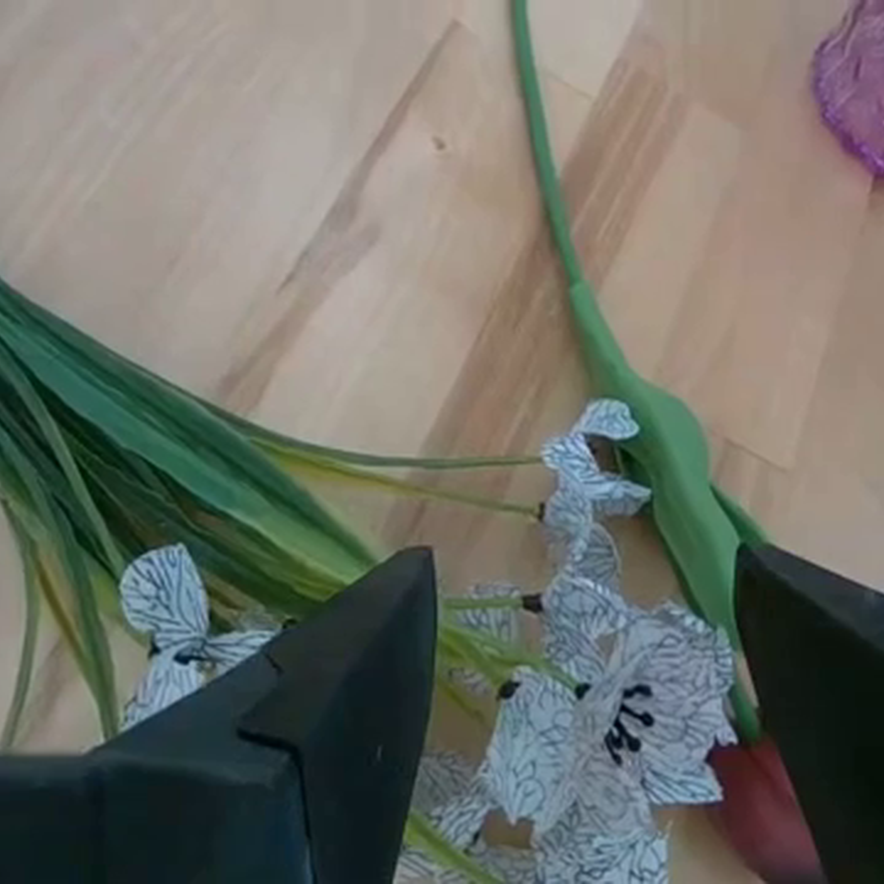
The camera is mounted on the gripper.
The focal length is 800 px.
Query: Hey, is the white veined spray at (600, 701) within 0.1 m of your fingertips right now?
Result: yes
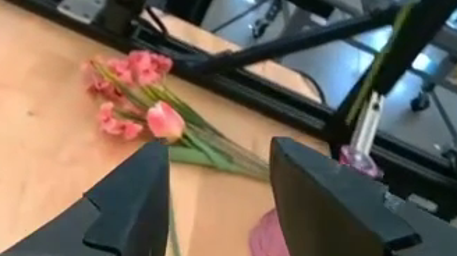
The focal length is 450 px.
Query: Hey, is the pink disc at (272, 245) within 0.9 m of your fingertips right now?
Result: yes
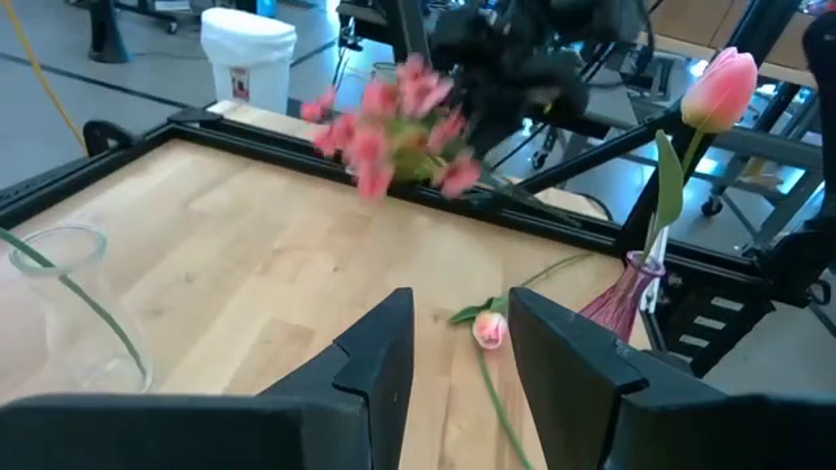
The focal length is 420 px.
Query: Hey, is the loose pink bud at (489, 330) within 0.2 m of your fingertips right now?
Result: no
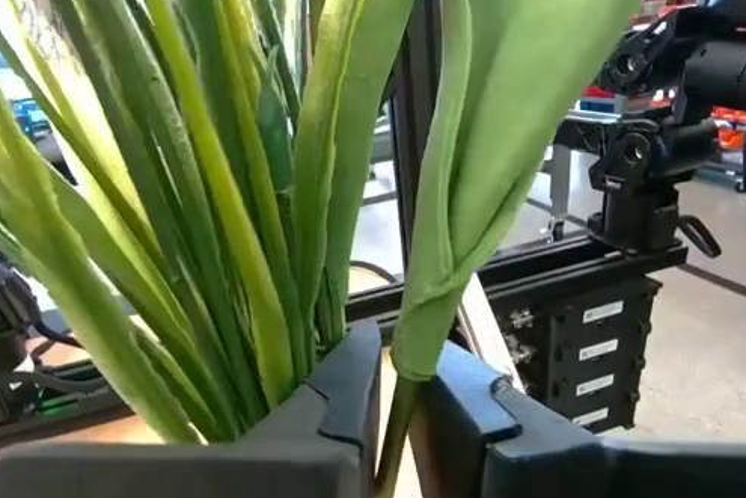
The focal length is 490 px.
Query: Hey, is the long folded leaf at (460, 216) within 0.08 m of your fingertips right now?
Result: yes
